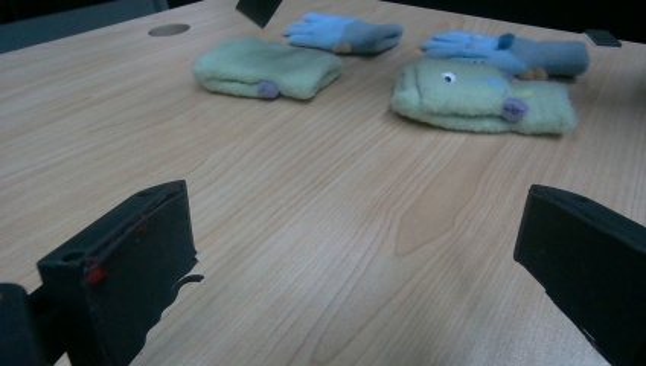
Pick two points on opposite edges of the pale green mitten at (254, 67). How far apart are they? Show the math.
Actual span ≈ 11.3 cm
Edge pixels: (196, 60), (335, 77)
Apparent span = √((335 − 196)² + (77 − 60)²) = 140 px
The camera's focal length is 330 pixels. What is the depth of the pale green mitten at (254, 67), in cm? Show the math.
Distance = focal length × actual span / apparent span = 330 × 11.3 / 140 = 26.6 cm
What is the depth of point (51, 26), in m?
1.342
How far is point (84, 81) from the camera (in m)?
0.302
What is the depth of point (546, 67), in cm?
26.8
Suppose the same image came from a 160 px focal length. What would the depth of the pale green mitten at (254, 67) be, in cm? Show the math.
Distance = focal length × actual span / apparent span = 160 × 11.3 / 140 = 12.9 cm
